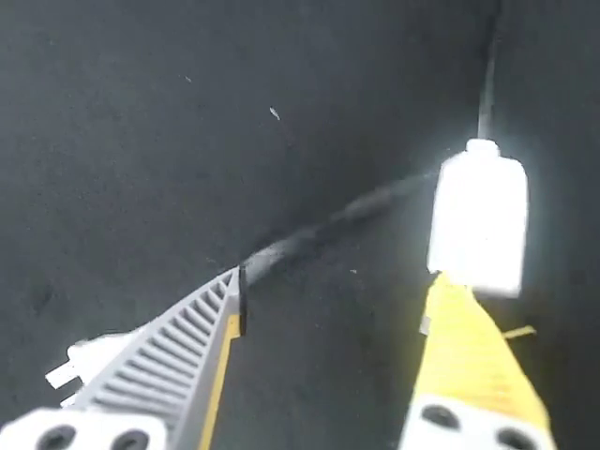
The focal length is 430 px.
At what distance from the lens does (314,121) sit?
18.4 centimetres

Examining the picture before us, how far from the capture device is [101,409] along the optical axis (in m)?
0.08

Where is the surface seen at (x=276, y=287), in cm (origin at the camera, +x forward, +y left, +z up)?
(18.3, 0.6, -2.9)

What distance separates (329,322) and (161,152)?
0.10m

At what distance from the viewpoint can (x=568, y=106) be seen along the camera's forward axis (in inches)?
7.17

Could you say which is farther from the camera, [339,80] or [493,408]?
[339,80]

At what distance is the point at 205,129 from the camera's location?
7.26 inches

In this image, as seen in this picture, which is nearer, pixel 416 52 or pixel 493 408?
pixel 493 408

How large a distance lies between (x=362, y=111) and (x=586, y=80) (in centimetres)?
9.6

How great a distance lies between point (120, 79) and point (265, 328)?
12.4cm

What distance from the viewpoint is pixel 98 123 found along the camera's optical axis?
0.19 meters

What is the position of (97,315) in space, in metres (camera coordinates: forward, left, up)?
(0.183, 0.082, -0.041)

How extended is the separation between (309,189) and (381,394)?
0.09 meters

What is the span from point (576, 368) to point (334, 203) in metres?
0.12

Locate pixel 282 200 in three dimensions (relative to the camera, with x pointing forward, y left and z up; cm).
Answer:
(18.4, 0.3, 0.8)

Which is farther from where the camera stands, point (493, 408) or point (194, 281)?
point (194, 281)

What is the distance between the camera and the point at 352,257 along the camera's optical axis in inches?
7.20

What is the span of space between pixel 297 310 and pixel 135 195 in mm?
86

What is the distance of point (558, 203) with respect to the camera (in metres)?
0.18

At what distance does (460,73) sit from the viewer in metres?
0.18

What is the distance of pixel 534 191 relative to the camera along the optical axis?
182mm
